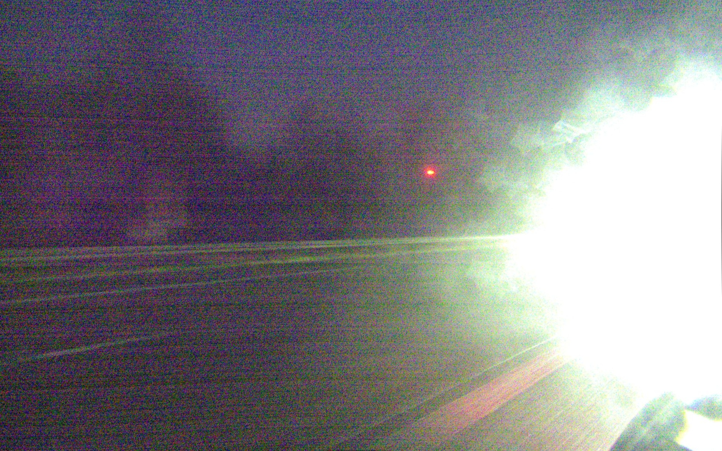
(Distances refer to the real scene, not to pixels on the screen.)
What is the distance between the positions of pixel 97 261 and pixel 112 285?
5.81m

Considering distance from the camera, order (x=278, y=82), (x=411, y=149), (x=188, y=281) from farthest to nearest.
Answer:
(x=411, y=149) → (x=188, y=281) → (x=278, y=82)

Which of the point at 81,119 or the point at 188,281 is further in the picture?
the point at 81,119

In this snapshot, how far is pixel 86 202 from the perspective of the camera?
16.6 metres

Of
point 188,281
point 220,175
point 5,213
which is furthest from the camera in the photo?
point 220,175

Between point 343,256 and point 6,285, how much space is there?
10.5 m

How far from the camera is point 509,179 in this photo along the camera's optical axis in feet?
167

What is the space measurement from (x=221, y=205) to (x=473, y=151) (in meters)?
26.7

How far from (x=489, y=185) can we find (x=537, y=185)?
5315 mm

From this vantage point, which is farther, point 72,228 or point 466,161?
point 466,161

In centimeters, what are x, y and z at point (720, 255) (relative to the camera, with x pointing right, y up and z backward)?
(1752, -158, -1797)

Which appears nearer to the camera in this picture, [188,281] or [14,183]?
[188,281]

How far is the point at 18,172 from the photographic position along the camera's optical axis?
1521cm

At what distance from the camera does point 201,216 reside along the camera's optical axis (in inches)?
832

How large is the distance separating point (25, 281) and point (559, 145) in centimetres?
5216

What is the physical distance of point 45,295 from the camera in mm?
7260

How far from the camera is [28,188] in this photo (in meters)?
15.0

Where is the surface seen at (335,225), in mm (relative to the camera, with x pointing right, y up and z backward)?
(-1331, -267, -23900)

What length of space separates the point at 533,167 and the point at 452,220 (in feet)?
76.1

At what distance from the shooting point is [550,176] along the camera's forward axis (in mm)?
47538

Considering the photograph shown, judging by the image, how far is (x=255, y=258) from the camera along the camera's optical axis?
1408cm

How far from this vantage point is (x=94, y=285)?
8534 millimetres

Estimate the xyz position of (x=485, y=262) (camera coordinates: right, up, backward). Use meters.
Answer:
(4.85, -1.49, -13.97)
